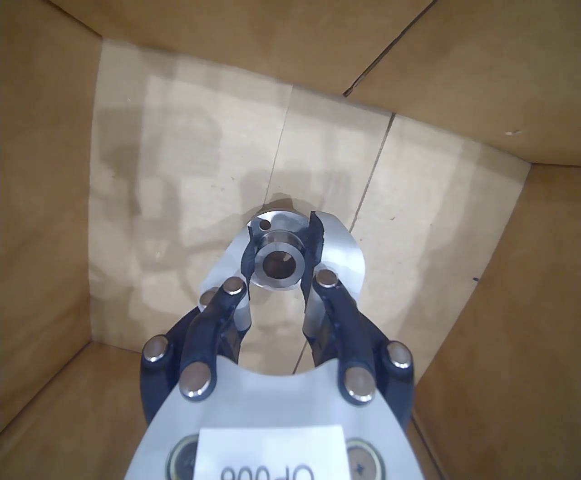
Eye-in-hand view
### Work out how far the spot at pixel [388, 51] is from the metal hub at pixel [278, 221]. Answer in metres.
0.089

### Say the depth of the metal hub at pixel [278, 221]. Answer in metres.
0.127

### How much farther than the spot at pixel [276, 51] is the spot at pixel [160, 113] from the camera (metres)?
0.036

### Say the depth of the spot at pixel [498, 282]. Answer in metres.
0.140

